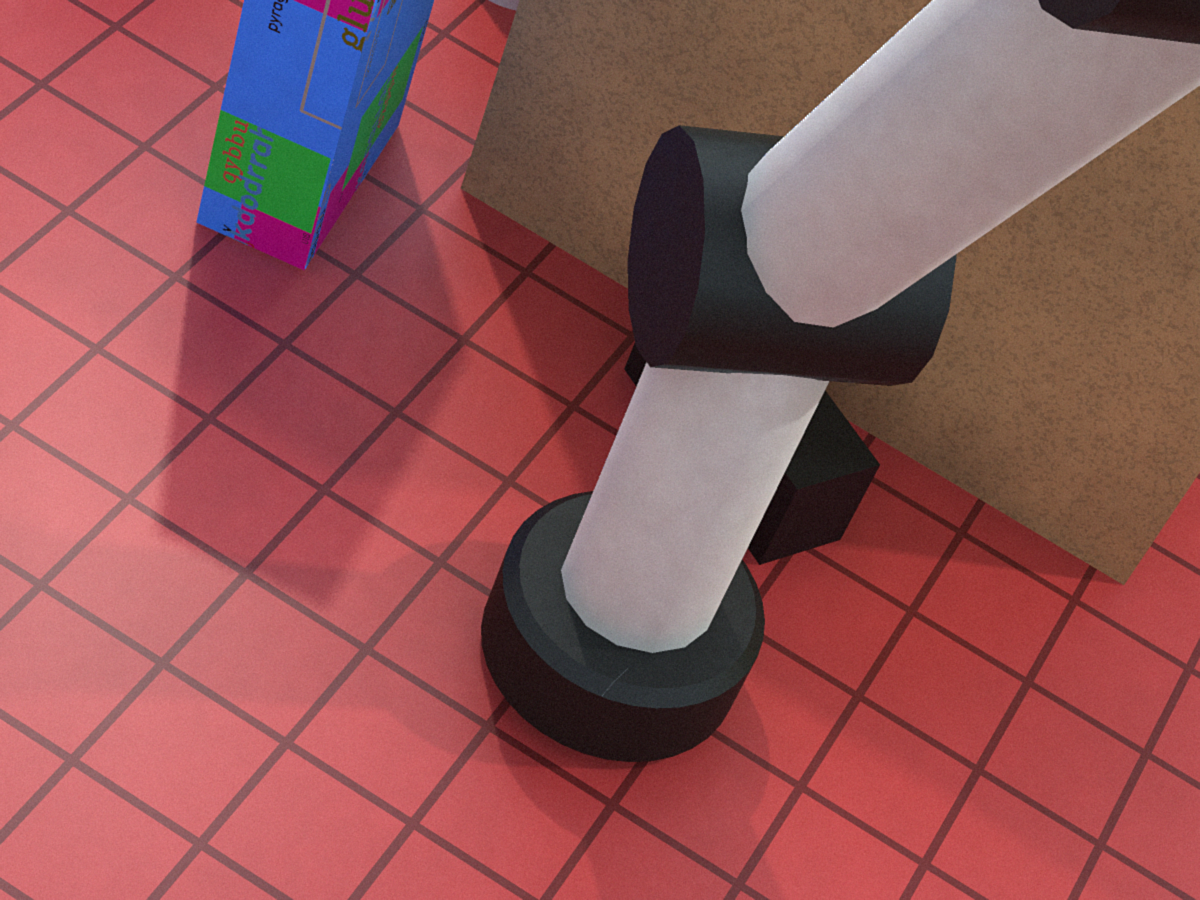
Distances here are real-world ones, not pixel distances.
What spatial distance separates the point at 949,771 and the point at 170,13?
38.0 cm

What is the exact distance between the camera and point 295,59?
795mm

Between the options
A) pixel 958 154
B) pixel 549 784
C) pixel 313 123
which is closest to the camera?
pixel 958 154

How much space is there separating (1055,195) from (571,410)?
17.0cm

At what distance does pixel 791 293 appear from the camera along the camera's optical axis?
622mm

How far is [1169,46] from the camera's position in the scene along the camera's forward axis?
466 millimetres

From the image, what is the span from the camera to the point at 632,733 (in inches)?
29.26

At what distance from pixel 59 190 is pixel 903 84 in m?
0.390

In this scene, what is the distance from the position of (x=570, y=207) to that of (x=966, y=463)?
0.157 m

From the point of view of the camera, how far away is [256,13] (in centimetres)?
78.8

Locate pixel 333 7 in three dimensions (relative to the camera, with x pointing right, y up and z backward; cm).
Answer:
(-7.9, 13.1, -77.7)

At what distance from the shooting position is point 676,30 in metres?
0.816

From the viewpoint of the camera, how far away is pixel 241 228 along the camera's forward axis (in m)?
0.849

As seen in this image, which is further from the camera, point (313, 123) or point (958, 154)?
point (313, 123)

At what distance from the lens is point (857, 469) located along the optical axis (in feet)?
2.651

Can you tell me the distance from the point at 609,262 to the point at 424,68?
11.0cm

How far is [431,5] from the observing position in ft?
2.853

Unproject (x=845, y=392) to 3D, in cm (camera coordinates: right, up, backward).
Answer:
(8.1, 1.9, -86.9)

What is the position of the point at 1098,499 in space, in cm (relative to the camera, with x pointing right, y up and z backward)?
(16.0, -1.6, -84.4)

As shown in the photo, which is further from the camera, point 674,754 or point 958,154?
point 674,754

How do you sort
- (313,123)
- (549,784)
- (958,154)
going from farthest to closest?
(313,123) → (549,784) → (958,154)

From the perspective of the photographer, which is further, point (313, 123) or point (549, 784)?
point (313, 123)

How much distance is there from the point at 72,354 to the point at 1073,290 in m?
0.306
